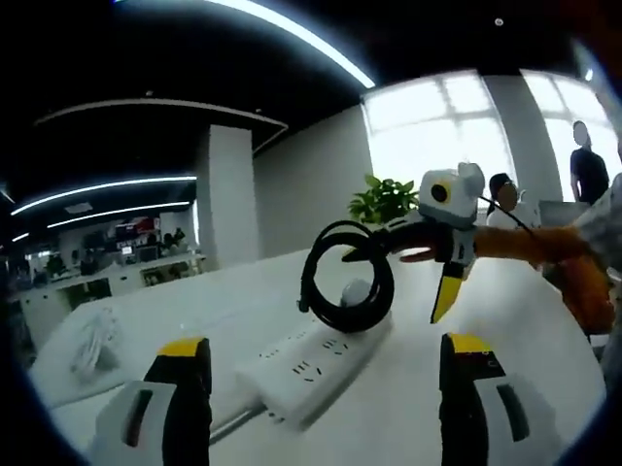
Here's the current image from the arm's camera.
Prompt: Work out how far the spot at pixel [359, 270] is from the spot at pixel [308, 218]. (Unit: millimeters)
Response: Approximately 2621 mm

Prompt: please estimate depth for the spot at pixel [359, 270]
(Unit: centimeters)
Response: Approximately 61.1 cm

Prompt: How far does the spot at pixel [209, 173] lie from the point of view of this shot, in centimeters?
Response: Approximately 254.0 cm

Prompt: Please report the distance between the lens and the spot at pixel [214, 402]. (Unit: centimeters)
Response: Approximately 13.6 cm

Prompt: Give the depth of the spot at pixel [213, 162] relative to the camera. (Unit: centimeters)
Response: Approximately 255.6 cm

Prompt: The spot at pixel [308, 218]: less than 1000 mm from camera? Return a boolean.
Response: False

